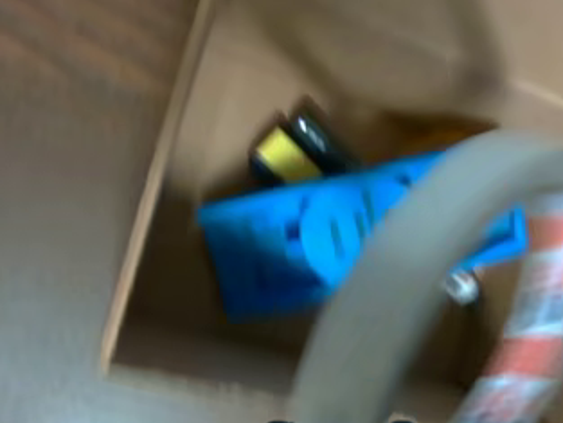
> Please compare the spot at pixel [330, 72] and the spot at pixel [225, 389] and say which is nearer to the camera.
the spot at pixel [225, 389]
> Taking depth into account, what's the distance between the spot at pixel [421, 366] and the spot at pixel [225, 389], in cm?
About 15.5 centimetres, straight-line.
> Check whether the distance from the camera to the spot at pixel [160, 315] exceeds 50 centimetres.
No.
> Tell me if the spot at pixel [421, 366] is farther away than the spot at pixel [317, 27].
Yes.
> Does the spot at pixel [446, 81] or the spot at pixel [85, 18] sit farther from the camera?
The spot at pixel [85, 18] is the farther one.
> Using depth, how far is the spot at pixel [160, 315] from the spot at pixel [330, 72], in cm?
Just about 14.1 centimetres.
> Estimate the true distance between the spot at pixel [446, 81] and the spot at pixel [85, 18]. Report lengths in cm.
Close to 16.1 centimetres.
